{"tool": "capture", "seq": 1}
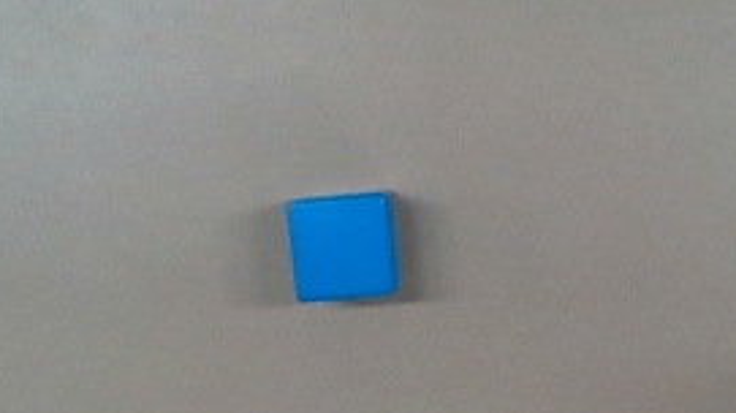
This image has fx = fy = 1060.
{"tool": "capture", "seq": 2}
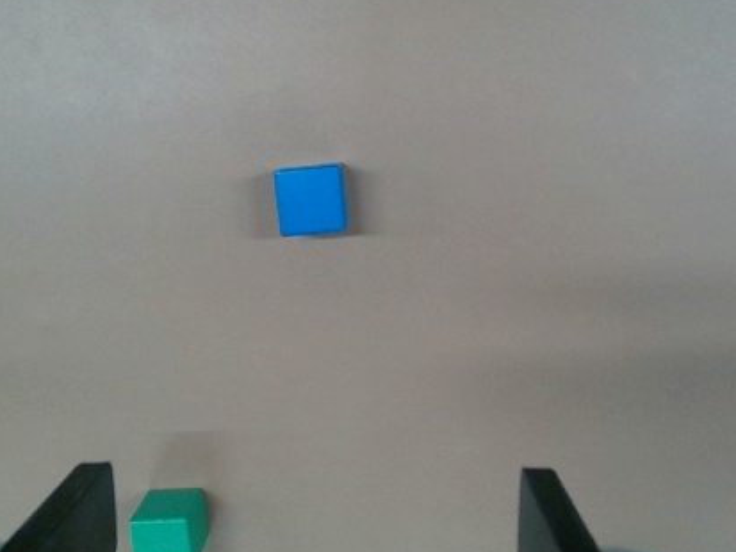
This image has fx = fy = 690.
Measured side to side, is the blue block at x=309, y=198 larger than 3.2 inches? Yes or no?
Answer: no
